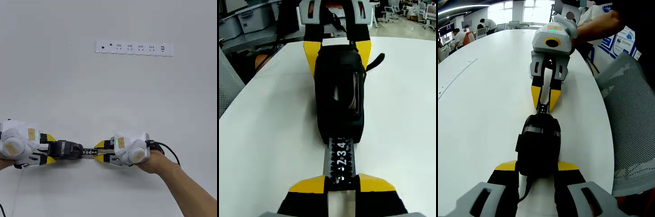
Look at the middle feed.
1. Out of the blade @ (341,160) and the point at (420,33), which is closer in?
blade @ (341,160)
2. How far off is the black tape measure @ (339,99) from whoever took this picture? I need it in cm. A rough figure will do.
15
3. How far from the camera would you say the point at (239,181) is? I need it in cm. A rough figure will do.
14
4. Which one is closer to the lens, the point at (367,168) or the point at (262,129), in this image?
point at (367,168)
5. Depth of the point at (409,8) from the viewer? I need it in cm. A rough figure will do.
393
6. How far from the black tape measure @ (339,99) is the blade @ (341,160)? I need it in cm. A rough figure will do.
6
